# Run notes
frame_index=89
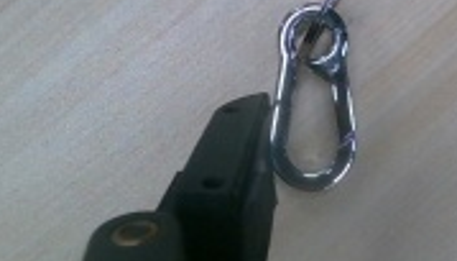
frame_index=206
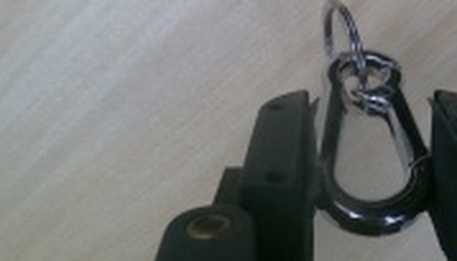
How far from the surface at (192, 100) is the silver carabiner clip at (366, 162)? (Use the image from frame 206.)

57 mm.

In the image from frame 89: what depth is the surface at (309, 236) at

150 mm.

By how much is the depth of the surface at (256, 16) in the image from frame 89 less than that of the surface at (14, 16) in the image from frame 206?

23 mm.

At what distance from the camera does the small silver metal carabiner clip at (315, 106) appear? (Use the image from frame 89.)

149 mm.

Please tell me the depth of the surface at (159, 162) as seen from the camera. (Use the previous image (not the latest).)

152 mm.

